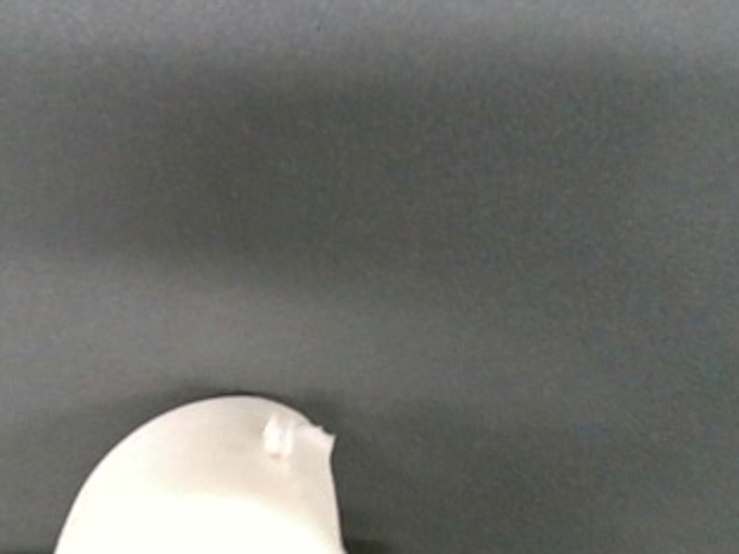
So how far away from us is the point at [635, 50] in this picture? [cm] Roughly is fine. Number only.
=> 13
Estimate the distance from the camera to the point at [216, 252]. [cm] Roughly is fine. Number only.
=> 14
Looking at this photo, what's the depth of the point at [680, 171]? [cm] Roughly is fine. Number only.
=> 14
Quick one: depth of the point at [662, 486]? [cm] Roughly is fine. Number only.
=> 16
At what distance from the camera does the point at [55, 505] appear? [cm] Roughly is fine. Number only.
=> 15
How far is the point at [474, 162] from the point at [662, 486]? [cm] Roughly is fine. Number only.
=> 7
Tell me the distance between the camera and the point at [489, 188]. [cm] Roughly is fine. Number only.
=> 14
